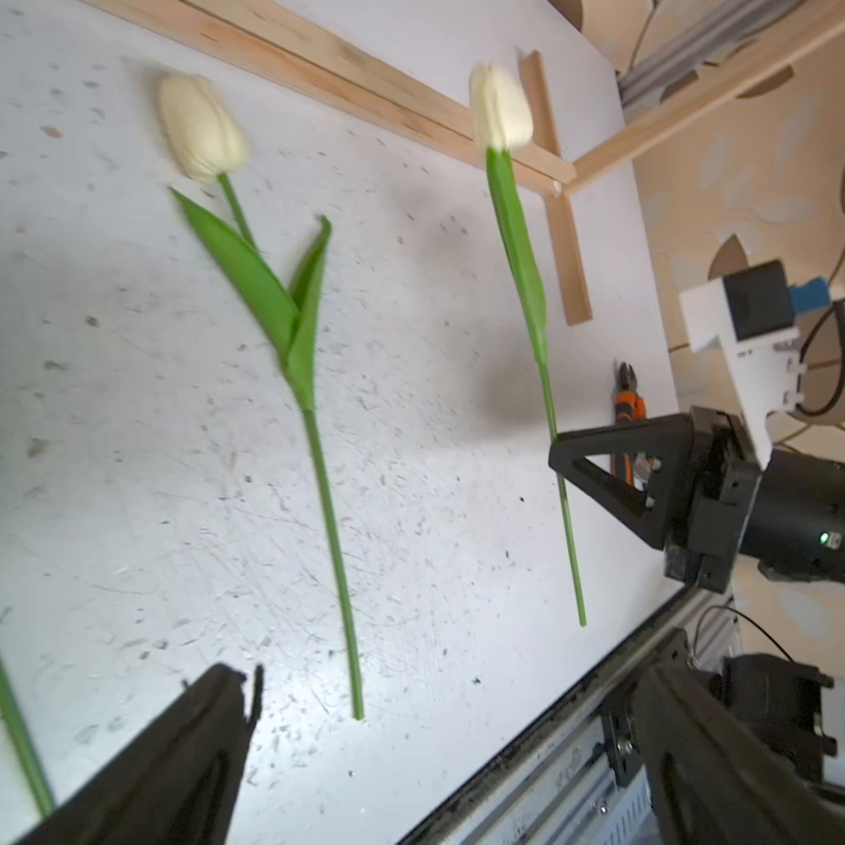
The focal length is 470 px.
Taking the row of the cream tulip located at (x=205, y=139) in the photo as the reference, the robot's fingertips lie below it.
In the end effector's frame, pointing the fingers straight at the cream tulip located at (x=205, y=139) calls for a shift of 12 cm left and 10 cm up.
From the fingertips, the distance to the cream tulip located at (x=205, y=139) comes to 25 cm.
